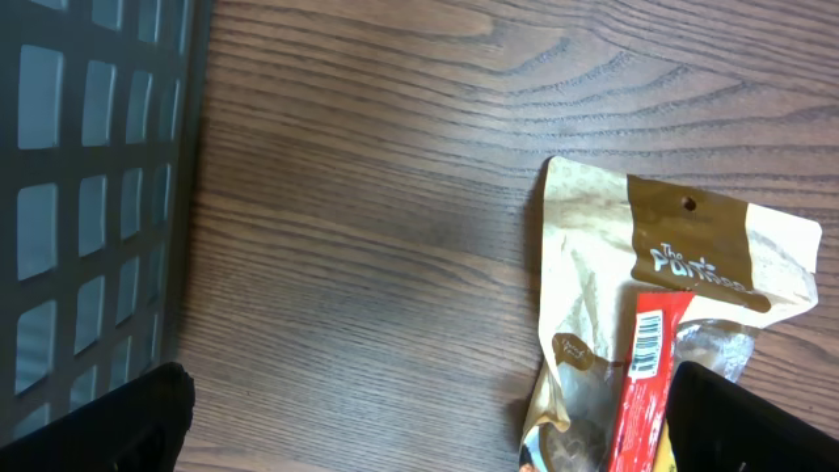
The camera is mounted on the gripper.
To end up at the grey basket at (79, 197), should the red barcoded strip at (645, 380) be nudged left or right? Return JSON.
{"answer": "left"}
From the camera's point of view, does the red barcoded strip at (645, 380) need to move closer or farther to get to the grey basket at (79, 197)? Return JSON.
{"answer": "farther"}
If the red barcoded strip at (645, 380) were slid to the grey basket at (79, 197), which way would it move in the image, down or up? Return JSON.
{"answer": "up"}
